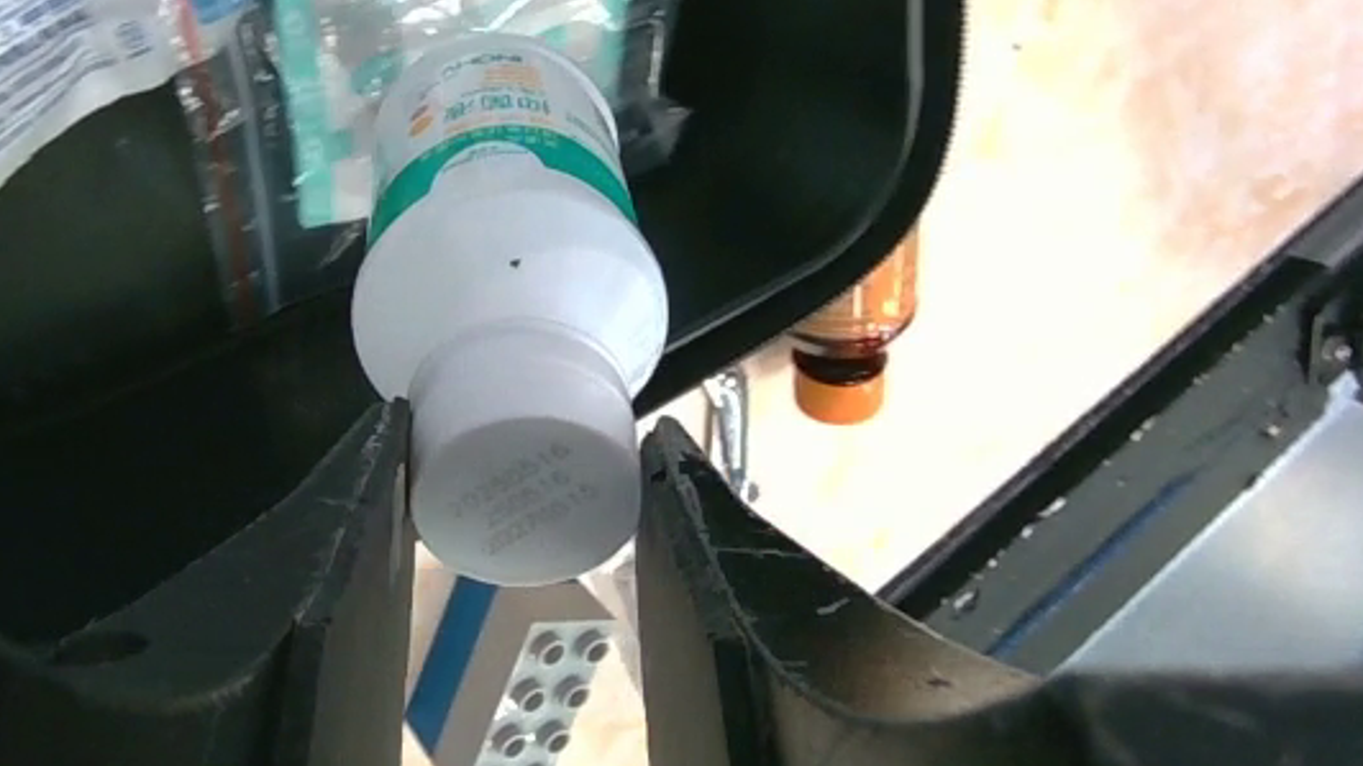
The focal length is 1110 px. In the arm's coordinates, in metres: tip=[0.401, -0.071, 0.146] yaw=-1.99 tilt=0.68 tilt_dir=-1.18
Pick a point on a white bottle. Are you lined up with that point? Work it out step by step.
White bottle: pixel (508, 290)
Spot straight below the gripper: (269, 216)
Offset right in the picture ~ 0.001 m
Offset up in the picture ~ 0.020 m (measured parallel to the ground, though from here the point appears below the landing spot)
Picture right, in the arm's axes = (cos(yaw), sin(yaw)) = (cos(-1.99), sin(-1.99)) = (-0.407, -0.913)
Picture up, in the arm's axes = (-sin(yaw), cos(yaw)) = (0.913, -0.407)
Move = offset right * picture right + offset up * picture up = 0.001 * (-0.407, -0.913) + 0.020 * (0.913, -0.407) = (0.018, -0.009) m
Goal = tip + move = (0.401, -0.071) + (0.018, -0.009) = (0.419, -0.080) m
Distance to move = sqrt(0.018**2 + (-0.009)**2) = 0.02012 m
Lined up (within 0.02 m)? 0.02012 >= 0.02, so no
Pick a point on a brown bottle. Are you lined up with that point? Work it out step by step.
Brown bottle: pixel (841, 339)
Spot straight below the gripper: (269, 216)
Offset right in the picture ~ 0.163 m
Offset up in the picture ~ -0.060 m
Picture right, in the arm's axes = (cos(yaw), sin(yaw)) = (cos(-1.99), sin(-1.99)) = (-0.407, -0.913)
Picture up, in the arm's axes = (-sin(yaw), cos(yaw)) = (0.913, -0.407)
Move = offset right * picture right + offset up * picture up = 0.163 * (-0.407, -0.913) + (-0.060) * (0.913, -0.407) = (-0.121, -0.124) m
Goal = tip + move = (0.401, -0.071) + (-0.121, -0.124) = (0.280, -0.195) m
Distance to move = sqrt((-0.121)**2 + (-0.124)**2) = 0.173 m
Lined up (within 0.02 m)? 0.173 >= 0.02, so no
